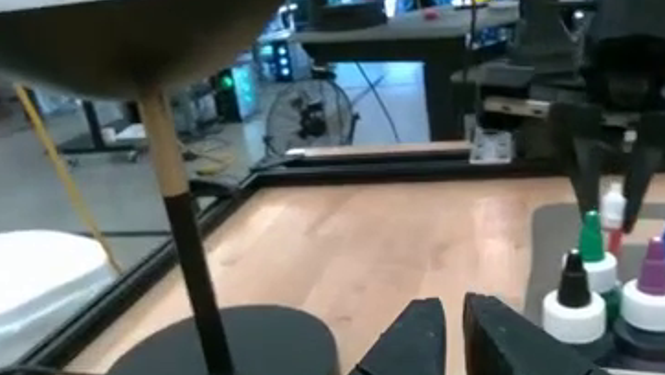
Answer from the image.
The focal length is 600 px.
Q: is the point at (168, 68) behind the point at (199, 146) depth-wise
Return JSON.
A: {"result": false}
Q: is the point at (259, 4) behind the point at (131, 342) depth-wise
Return JSON.
A: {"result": false}
Q: is the point at (215, 155) behind the point at (256, 83) depth-wise
Return JSON.
A: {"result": false}
